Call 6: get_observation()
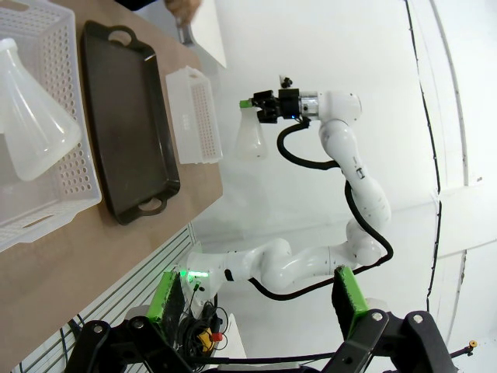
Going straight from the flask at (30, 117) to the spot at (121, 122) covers 0.299 m.
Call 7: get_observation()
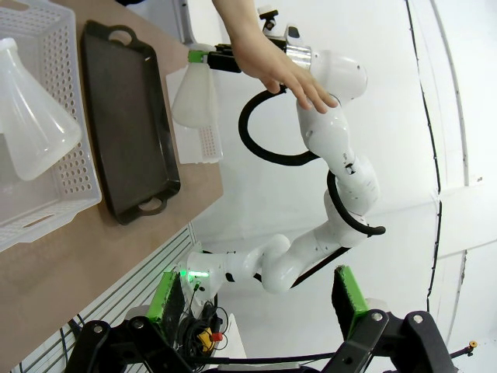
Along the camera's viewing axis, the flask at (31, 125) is 0.244 m out.
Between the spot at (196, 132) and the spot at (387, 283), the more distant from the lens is the spot at (387, 283).
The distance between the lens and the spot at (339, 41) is 1.477 m.
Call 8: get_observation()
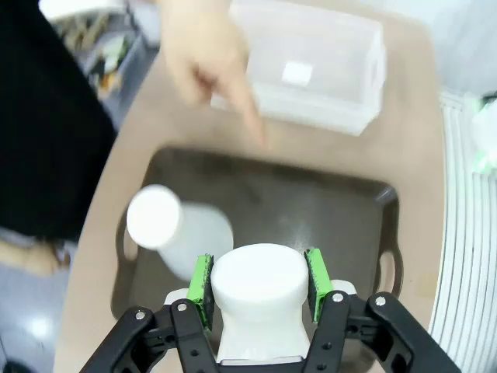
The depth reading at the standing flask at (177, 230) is 0.243 m.
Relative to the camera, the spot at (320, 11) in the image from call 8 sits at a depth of 0.446 m.
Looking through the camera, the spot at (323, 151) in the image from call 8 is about 0.440 m away.
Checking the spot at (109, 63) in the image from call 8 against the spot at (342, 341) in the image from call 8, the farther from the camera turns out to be the spot at (109, 63) in the image from call 8.
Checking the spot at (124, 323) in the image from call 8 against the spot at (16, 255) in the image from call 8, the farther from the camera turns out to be the spot at (16, 255) in the image from call 8.
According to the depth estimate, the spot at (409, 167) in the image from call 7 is 1.538 m from the camera.
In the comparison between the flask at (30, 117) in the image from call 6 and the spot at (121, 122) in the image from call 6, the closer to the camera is the flask at (30, 117) in the image from call 6.
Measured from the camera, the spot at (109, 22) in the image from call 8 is 1.829 m away.
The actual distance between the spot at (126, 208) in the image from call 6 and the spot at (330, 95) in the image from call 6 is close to 0.605 m.
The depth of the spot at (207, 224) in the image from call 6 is 1.962 m.
